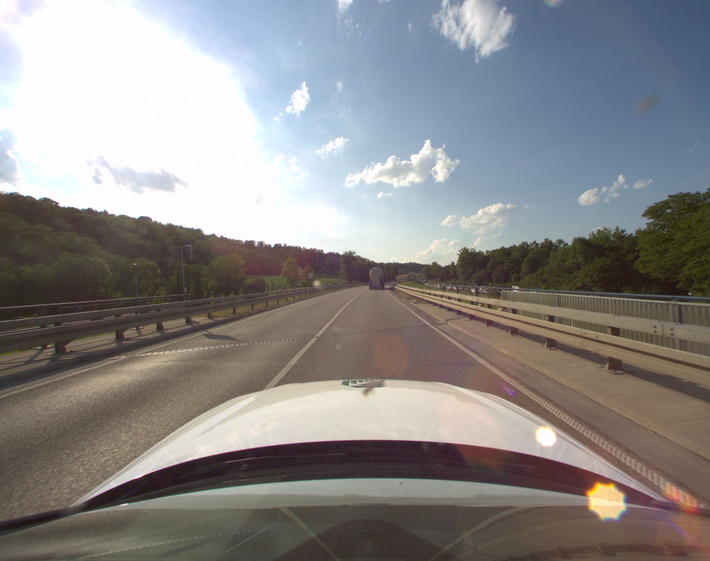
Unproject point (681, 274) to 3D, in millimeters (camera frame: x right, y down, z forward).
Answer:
(38722, -484, 31998)

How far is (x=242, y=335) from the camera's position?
7928mm

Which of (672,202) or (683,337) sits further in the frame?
(672,202)

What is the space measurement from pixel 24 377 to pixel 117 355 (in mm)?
1393

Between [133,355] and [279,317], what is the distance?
635 cm

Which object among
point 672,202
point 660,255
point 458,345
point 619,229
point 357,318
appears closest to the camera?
point 458,345

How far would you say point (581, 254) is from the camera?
5710 cm

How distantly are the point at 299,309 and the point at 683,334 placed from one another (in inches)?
553

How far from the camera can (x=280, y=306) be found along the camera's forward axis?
1699 centimetres

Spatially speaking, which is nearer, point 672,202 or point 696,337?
point 696,337

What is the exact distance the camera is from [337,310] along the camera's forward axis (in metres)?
14.1

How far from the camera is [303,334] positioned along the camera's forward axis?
7.86m

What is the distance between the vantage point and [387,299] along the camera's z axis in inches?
848

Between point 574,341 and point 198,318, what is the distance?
1236cm

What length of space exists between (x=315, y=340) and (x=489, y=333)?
460cm

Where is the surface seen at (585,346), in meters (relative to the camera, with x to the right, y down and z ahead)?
(3.48, 1.04, 4.10)

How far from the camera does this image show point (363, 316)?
11.8 meters

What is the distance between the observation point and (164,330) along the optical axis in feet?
27.6

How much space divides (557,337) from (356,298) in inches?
770

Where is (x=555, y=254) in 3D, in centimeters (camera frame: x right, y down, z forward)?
(5767, -722, 7815)

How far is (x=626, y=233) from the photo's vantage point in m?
54.9

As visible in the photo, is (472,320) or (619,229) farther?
(619,229)

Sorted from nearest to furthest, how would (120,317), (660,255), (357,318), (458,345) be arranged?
(458,345), (120,317), (357,318), (660,255)
